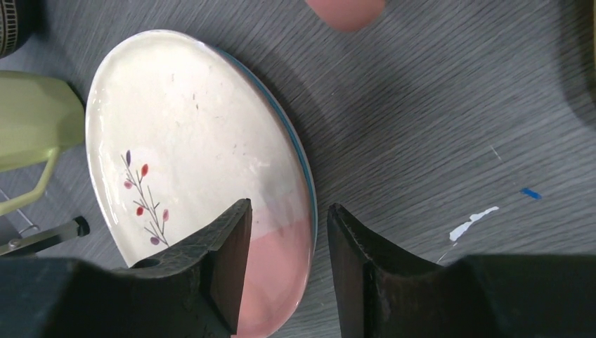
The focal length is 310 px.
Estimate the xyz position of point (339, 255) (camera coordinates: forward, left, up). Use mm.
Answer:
(104, -16, -28)

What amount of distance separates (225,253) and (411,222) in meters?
0.109

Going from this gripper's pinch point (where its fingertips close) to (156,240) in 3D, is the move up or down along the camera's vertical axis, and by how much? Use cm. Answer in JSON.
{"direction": "down", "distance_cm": 3.5}

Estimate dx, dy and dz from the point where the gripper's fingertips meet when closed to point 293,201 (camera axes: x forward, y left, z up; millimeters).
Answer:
(5, -2, 4)

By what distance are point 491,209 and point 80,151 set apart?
1.143 feet

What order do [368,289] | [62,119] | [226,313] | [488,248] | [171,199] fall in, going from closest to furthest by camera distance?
1. [368,289]
2. [226,313]
3. [488,248]
4. [171,199]
5. [62,119]

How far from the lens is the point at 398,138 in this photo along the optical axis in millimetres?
152

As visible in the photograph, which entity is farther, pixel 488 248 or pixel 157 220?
pixel 157 220

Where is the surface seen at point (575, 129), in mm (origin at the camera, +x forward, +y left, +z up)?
(119, -111, 17)

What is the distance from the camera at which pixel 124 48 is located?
0.182 metres

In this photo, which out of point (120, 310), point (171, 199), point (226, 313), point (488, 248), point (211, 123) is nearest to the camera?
point (120, 310)

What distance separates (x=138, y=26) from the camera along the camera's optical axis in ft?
0.707

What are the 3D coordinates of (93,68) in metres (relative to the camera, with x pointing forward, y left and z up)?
(0.255, 0.171, 0.088)

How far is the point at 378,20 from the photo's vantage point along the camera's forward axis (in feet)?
0.463

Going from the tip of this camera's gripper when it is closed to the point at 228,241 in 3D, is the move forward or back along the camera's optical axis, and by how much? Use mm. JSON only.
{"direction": "back", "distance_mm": 54}

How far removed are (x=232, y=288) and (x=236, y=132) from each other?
0.295ft

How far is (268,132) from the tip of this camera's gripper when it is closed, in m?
0.040

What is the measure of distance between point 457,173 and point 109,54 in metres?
0.212

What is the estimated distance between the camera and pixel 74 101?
265 mm

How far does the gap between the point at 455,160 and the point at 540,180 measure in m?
0.034

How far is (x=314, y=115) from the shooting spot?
17.0cm

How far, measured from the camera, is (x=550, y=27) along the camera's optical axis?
0.374 feet

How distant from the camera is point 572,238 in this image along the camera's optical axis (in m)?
0.130

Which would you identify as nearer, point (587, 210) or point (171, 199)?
point (587, 210)

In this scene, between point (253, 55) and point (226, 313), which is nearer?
point (226, 313)

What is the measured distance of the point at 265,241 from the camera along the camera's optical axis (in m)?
0.176

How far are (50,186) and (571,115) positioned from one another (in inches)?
18.30
